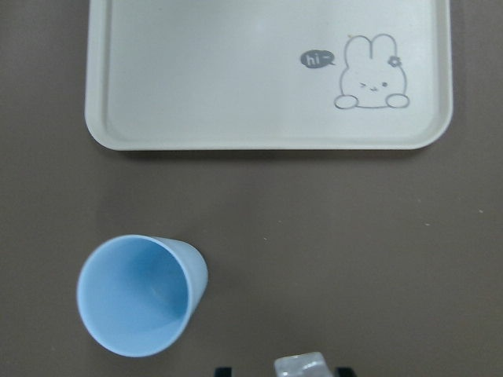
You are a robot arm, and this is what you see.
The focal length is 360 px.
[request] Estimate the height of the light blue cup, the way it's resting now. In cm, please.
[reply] 8.1 centimeters
